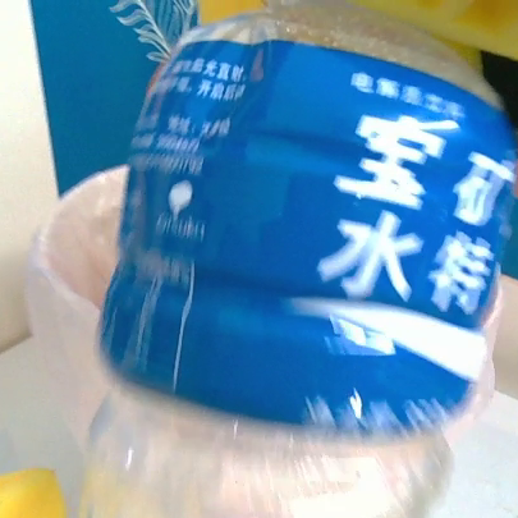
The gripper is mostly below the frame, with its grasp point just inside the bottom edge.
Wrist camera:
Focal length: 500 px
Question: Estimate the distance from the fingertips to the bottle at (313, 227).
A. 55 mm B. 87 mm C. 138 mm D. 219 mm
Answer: A

